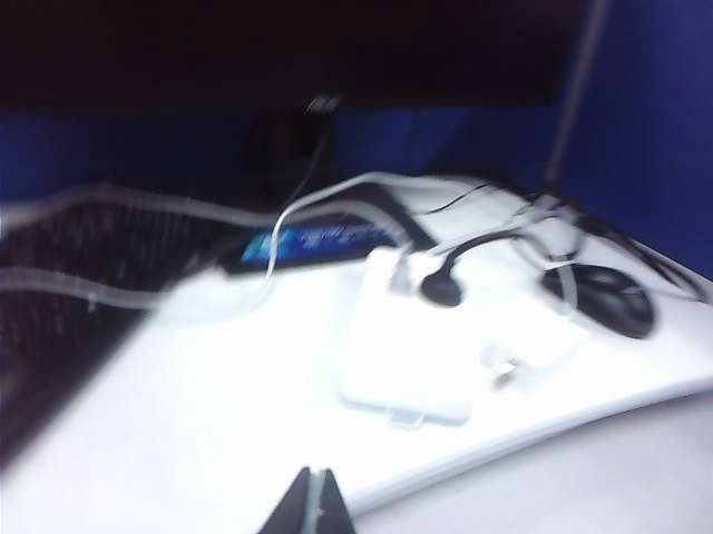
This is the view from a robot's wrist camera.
### What's the lateral misalignment of the socket at pixel (407,350) relative to the jaws (m)?
Right 0.036m

### my fingertips and the charger at pixel (537,344): how far apart (m)?
Around 0.313m

### What depth would a depth sensor at the camera report for the socket at pixel (407,350) (m)?
Around 0.351m

